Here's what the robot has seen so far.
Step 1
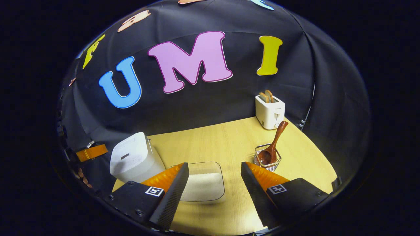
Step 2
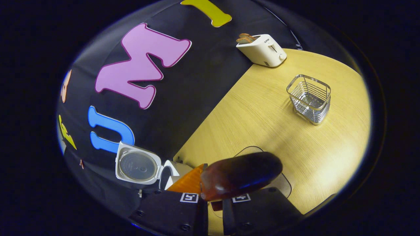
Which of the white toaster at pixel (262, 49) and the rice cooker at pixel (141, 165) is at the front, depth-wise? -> white toaster
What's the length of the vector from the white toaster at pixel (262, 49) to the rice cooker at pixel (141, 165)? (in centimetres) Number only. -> 77.6
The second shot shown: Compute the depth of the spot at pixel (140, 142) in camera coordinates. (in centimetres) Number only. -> 47.8
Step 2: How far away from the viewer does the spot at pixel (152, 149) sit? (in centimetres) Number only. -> 55.7
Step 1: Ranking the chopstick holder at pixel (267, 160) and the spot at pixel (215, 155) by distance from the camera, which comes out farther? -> spot at pixel (215, 155)
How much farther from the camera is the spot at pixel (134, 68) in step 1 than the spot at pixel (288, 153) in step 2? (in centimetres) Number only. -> 14.4
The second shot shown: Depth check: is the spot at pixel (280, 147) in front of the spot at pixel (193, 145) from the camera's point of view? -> yes
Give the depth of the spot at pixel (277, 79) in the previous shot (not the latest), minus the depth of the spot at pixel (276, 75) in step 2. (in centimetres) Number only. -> 17.5
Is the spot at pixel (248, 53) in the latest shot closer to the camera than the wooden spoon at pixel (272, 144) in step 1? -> no
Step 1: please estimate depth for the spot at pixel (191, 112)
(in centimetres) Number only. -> 63.6
